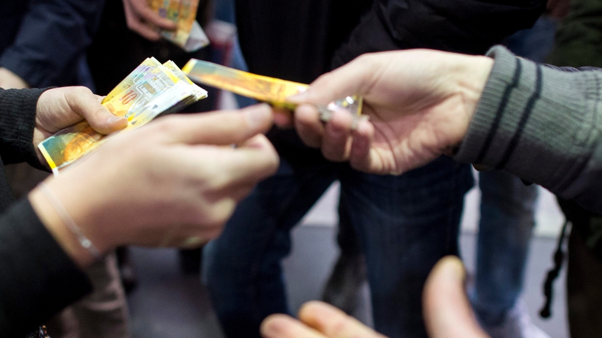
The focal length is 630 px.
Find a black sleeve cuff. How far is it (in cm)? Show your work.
Pixel: (13, 122)
Opposite edges: (5, 88), (30, 165)
Size in the image = sqrt((30 - 5)^2 + (165 - 88)^2) = 81 px
Real size ≈ 6.5 cm
Depth = focal length * real size / size in the image = 630 * 6.5 / 81 = 50.6 cm
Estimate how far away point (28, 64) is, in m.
0.723
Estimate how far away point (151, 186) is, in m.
0.358
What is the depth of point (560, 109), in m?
0.438
